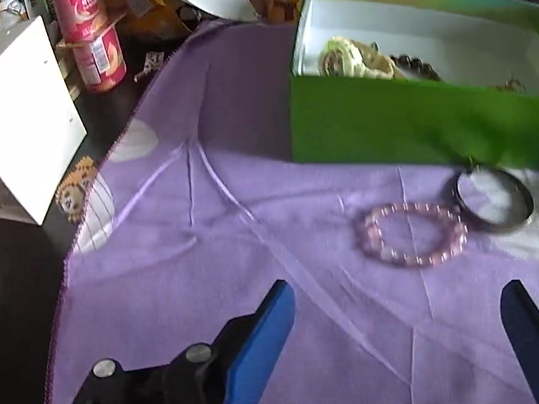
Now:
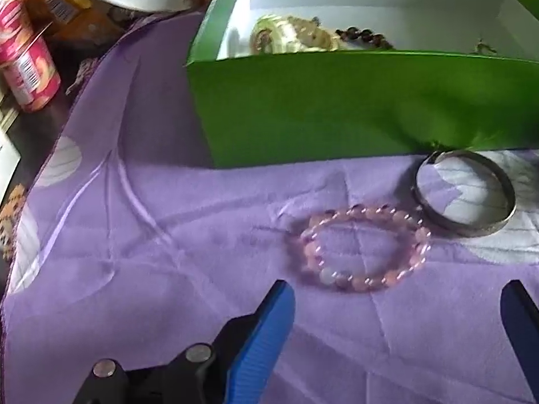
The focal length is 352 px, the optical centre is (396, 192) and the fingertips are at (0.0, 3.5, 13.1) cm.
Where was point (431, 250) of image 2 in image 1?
[467, 241]
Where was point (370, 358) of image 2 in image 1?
[417, 321]
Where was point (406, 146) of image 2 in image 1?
[448, 158]
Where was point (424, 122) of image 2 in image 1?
[463, 140]
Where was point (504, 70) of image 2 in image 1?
[529, 104]
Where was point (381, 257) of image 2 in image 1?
[428, 243]
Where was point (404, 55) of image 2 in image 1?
[450, 87]
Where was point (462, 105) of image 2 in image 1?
[494, 130]
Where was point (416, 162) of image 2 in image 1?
[456, 172]
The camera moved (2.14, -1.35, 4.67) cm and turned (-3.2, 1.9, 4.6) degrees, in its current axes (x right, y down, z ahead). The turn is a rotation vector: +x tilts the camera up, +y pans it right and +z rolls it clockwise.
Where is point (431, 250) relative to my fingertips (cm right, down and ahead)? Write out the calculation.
In image 1: (467, 241)
Lens distortion: small
With the camera's turn undone = (467, 241) rotated by (3.2, -1.9, -4.6) degrees = (457, 216)
Shift in y = 216 − 250 = -34 px
Pixels from centre = 216 − 192 = 24 px
Depth = (focal length × move down − pixels from centre × move ahead) / shift = (352 × (-1.35) − 24 × 4.67) / (-34) = (-475.2 − 112.08) / (-34) = -587.28 / (-34) = 17.3 cm
Right of the camera = (x − centre x) × depth / focal length = (431 − 396) × 17.3 / 352 = 1.7 cm
Down from the camera = (y − centre y) × depth / focal length = (250 − 192) × 17.3 / 352 = 2.9 cm
From the fingertips = (right, down, depth) − fingertips = (1.7, 2.9, 17.3) − (0.0, 3.5, 13.1) = (1.7, -0.6, 4.2) cm
Between the fingers? no
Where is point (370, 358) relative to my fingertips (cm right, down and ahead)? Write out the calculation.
In image 1: (417, 321)
Lens distortion: too large to triangulate
Depth by eye ≈ 14.0 cm
Right of the camera ≈ -1.1 cm
Down from the camera ≈ 7.2 cm
From the fingertips = (right, down, depth) − fingertips = (-1.1, 7.2, 14.0) − (0.0, 3.5, 13.1) = (-1.1, 3.7, 0.9) cm
Between the fingers? no
